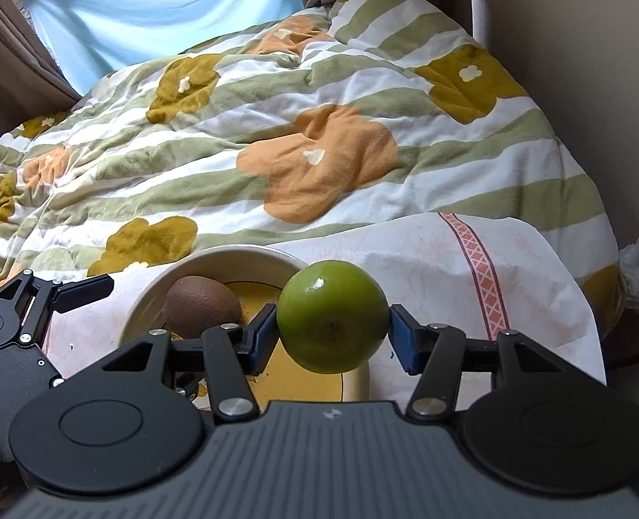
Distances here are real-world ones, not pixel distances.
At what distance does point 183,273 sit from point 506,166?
0.448 metres

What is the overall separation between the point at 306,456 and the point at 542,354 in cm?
6.9

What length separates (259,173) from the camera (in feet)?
1.788

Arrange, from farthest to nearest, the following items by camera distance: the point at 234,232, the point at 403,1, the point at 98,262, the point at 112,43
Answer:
the point at 112,43 > the point at 403,1 > the point at 98,262 > the point at 234,232

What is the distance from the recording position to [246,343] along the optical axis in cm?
10.3

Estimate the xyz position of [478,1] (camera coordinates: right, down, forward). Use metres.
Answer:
(0.542, -0.869, 0.763)

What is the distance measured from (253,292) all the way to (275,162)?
0.356 metres

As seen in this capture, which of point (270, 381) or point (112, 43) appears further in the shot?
point (112, 43)

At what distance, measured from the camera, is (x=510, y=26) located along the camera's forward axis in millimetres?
677

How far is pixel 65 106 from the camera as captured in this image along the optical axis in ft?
3.491

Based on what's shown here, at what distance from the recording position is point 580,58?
0.463m

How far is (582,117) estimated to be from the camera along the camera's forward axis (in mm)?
543

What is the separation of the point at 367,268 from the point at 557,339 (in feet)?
0.504

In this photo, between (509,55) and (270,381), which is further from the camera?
(509,55)

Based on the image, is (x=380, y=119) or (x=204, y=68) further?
(x=204, y=68)

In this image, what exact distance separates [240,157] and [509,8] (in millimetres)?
892

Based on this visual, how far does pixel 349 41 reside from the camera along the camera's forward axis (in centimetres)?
74.0

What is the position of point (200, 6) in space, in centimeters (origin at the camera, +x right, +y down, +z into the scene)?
(-48.7, -98.3, 95.4)

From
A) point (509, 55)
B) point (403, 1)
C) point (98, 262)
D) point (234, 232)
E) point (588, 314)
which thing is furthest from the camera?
point (509, 55)

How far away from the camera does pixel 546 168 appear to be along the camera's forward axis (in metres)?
0.393

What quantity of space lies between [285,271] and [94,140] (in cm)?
91.6

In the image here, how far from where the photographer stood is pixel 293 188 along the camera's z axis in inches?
20.78

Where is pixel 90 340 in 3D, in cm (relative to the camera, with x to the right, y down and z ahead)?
(-23.7, 8.9, 27.4)
